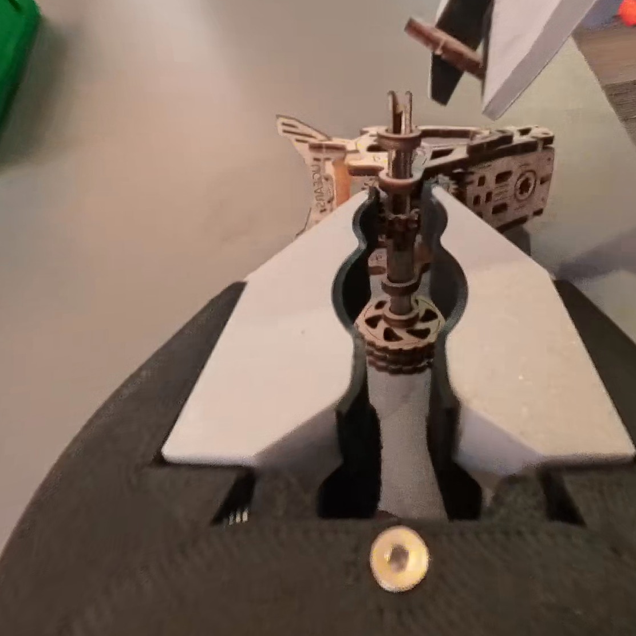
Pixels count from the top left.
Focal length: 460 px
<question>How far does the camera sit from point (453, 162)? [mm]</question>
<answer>142 mm, roughly.</answer>
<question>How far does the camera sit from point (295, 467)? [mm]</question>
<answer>73 mm, roughly.</answer>
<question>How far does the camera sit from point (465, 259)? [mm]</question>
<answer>95 mm, roughly.</answer>
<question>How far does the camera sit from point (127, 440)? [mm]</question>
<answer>75 mm, roughly.</answer>
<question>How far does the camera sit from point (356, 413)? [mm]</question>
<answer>77 mm, roughly.</answer>
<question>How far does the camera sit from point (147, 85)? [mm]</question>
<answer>310 mm, roughly.</answer>
